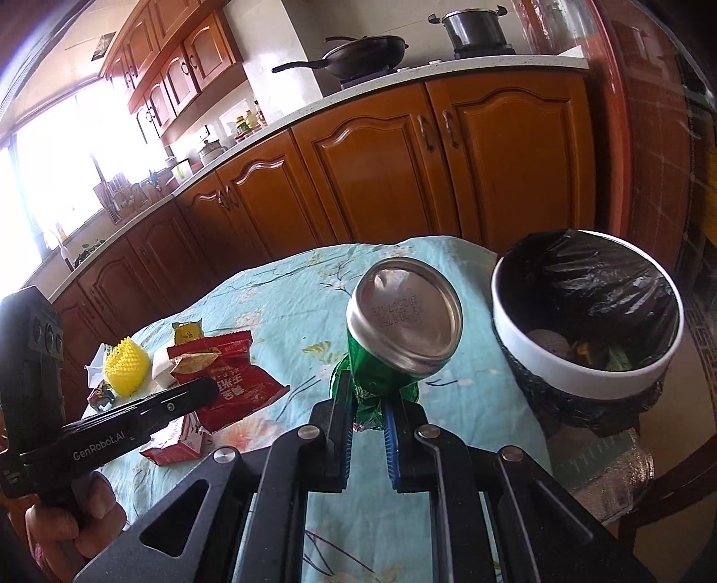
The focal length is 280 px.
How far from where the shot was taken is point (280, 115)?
990 millimetres

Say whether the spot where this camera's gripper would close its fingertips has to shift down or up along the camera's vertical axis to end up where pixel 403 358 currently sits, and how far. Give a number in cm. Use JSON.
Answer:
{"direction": "up", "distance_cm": 2.1}

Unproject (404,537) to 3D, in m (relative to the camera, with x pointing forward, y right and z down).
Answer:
(0.124, 0.024, 0.140)

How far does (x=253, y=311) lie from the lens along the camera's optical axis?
40.2 centimetres

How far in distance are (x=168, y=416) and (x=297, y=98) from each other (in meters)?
1.264

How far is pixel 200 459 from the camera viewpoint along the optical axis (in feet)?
0.691

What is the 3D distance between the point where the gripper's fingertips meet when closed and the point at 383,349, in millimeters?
52

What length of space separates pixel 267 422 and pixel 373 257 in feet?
0.887

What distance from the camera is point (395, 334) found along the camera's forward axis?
8.5cm

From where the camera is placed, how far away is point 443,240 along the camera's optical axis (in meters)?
0.380

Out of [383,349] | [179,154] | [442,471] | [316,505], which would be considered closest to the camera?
[442,471]

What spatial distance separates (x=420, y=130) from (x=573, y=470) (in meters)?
0.792

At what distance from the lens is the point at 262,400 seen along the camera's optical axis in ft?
0.596

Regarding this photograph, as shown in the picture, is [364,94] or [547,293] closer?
[547,293]

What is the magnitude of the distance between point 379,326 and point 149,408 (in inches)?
4.94

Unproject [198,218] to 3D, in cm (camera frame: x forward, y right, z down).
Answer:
(120.1, -87.1, -47.1)

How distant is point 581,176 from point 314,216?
91.1 centimetres

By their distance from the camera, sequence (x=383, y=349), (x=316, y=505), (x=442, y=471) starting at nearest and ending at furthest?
1. (x=442, y=471)
2. (x=383, y=349)
3. (x=316, y=505)

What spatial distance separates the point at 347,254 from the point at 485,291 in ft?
1.143

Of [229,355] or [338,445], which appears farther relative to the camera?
[229,355]

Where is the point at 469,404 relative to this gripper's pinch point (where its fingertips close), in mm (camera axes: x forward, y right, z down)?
(53, 76, 34)

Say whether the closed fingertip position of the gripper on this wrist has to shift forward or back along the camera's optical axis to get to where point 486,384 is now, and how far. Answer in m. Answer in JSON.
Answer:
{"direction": "forward", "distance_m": 0.060}

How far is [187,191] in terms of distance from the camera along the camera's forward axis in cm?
110.9

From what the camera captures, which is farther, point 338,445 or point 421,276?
point 421,276

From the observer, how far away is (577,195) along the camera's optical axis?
57.0 cm

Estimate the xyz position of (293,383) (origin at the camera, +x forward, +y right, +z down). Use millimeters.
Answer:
(259, -70, 74)

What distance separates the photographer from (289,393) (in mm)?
250
